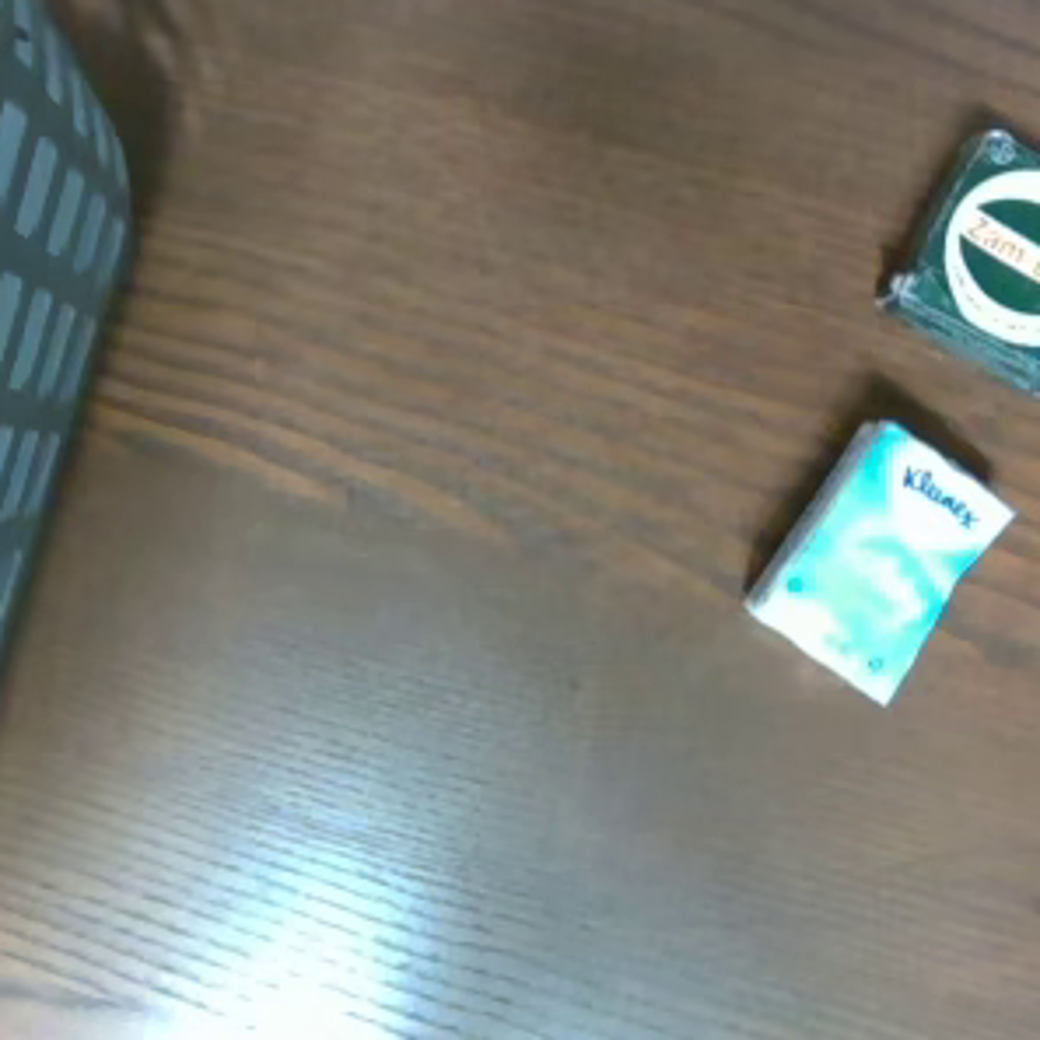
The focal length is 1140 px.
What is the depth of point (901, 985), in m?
0.374
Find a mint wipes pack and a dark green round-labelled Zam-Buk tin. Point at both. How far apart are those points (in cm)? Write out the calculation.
Mint wipes pack: at (905, 520), depth ≈ 34.8 cm
Dark green round-labelled Zam-Buk tin: at (1034, 239), depth ≈ 35.9 cm
Difference across the image ≈ 9.9 cm
Depth difference = 35.9 - 34.8 = 1.1 cm
Straight-line distance = √(difference across the image² + depth difference²) = √(9.9² + 1.1²) = 10.0 cm
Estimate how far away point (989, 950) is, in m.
0.374
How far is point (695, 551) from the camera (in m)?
0.381
